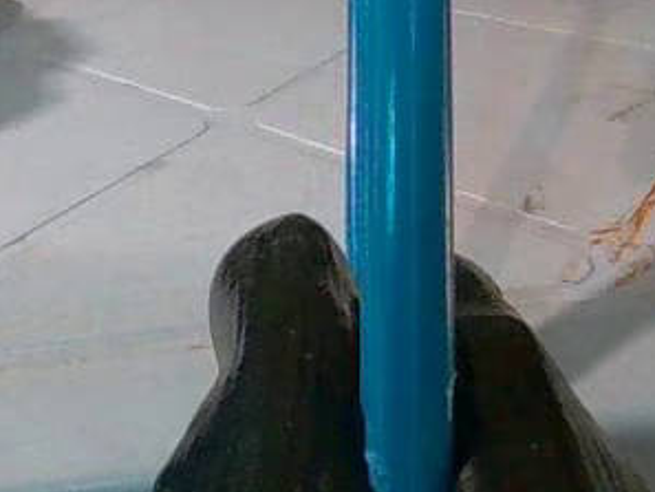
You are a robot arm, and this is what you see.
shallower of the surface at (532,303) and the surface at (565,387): the surface at (565,387)
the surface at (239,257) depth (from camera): 9.4 centimeters
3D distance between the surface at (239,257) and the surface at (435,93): 3.4 centimeters
